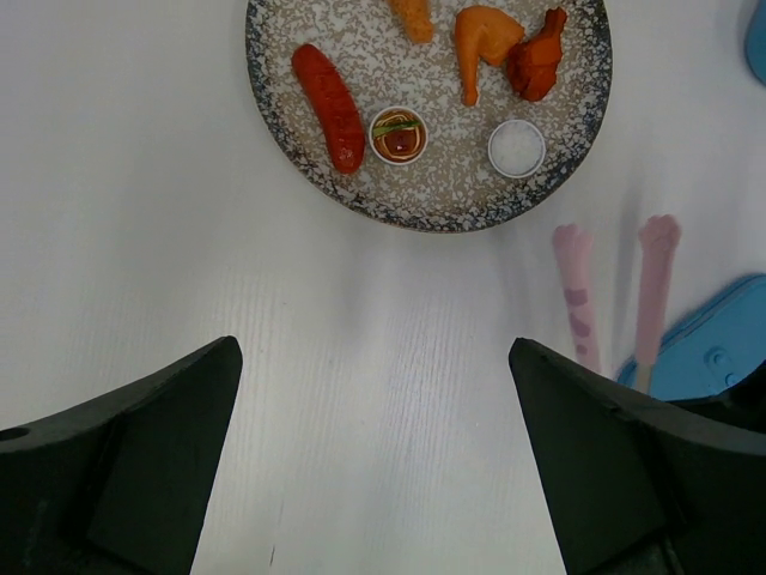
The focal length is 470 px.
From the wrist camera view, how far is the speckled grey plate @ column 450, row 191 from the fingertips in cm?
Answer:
about 23.5 centimetres
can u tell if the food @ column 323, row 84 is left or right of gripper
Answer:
left
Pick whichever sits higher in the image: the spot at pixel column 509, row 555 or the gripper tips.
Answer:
the gripper tips
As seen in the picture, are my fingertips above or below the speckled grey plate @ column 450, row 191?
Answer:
below
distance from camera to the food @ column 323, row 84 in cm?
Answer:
about 32.3 centimetres
